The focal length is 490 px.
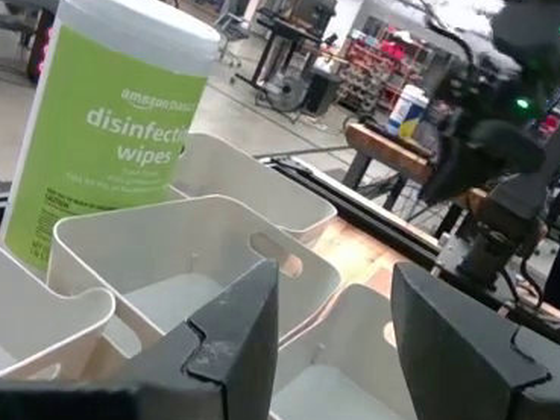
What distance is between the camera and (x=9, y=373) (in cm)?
19.5

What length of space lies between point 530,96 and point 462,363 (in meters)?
0.468

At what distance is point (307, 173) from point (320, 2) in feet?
14.582

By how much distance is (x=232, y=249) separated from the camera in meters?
0.449

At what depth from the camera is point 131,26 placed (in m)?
0.294

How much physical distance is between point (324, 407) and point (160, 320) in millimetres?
141

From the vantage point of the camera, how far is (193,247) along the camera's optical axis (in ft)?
1.459

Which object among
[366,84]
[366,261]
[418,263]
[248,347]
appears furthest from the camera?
[366,84]

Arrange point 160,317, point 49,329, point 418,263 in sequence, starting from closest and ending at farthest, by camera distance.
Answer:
point 49,329 → point 160,317 → point 418,263

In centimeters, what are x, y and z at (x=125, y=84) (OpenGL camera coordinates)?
(-9.6, 7.8, -30.6)

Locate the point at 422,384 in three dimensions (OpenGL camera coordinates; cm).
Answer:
(2.6, -3.2, -8.8)

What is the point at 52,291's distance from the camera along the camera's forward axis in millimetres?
273

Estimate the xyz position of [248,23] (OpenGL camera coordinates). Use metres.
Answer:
(-0.323, 1.907, -5.013)

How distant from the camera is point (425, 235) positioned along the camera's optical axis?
84.9cm

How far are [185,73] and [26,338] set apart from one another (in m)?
0.189

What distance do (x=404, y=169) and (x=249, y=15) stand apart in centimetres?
373.9

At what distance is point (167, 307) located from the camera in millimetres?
400

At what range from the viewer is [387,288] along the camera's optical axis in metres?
0.622

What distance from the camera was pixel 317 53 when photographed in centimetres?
493.3

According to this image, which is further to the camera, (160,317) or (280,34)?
(280,34)

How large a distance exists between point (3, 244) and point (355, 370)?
29.0cm

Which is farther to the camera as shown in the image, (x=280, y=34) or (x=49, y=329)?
(x=280, y=34)

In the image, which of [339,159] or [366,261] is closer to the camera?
[366,261]
